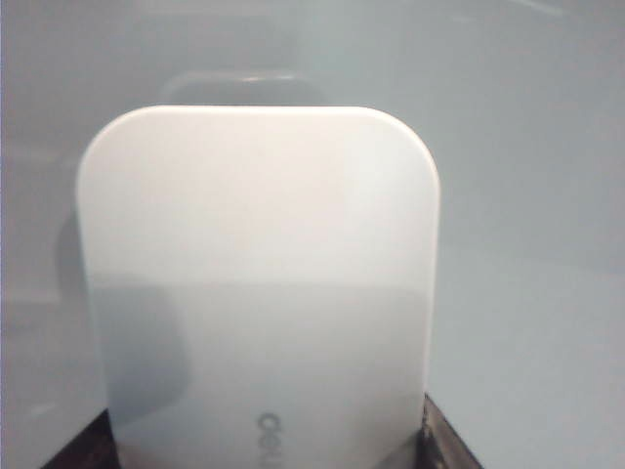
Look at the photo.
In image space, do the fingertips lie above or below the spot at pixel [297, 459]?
above
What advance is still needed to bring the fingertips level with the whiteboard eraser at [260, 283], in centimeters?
approx. 0.7 centimeters
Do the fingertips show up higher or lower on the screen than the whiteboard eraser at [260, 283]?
lower
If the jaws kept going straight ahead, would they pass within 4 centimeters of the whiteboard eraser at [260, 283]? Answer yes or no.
yes
